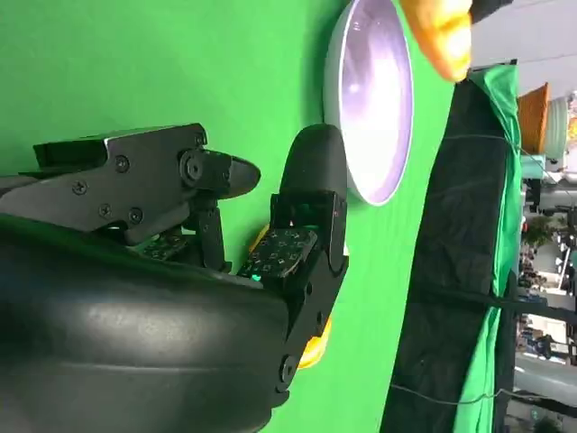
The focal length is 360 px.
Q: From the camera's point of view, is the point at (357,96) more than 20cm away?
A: Yep.
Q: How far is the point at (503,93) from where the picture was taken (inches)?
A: I'd estimate 37.4in.
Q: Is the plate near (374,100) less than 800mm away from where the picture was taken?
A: Yep.
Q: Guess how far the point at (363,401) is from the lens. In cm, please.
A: Close to 39.5cm.
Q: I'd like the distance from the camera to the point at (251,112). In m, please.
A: About 0.211m from the camera.
